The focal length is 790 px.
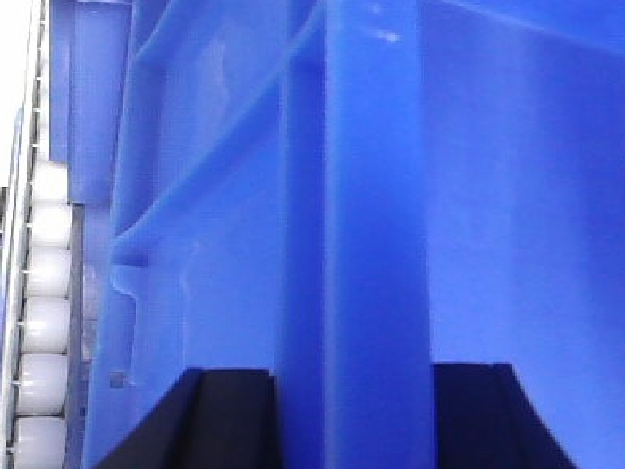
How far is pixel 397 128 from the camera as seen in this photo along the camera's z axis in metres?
0.10

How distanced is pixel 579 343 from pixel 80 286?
0.28 meters

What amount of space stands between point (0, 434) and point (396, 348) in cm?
35.8

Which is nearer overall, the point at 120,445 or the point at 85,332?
the point at 120,445

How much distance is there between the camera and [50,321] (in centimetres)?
43.7

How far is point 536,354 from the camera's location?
298 mm

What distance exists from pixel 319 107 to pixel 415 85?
20 millimetres

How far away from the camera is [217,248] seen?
7.89 inches

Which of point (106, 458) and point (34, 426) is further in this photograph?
point (34, 426)

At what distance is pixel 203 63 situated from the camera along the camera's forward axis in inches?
8.69

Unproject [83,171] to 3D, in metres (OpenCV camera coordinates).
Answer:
(-0.134, -0.037, 0.457)

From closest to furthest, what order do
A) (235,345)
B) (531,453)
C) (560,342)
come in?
1. (531,453)
2. (235,345)
3. (560,342)

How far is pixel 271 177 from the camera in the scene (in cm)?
16.4

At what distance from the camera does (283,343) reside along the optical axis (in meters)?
0.11

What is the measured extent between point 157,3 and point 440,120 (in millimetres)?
123

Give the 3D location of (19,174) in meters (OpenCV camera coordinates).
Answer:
(-0.182, -0.037, 0.490)

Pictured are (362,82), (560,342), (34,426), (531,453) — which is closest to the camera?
(531,453)

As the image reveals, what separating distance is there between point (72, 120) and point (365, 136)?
35.4 centimetres

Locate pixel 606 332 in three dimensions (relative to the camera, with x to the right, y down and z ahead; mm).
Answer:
(119, 40, 313)

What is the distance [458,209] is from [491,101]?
0.05 m

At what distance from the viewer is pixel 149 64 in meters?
0.27

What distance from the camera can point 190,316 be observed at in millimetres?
219

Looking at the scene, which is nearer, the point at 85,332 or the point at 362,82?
the point at 362,82
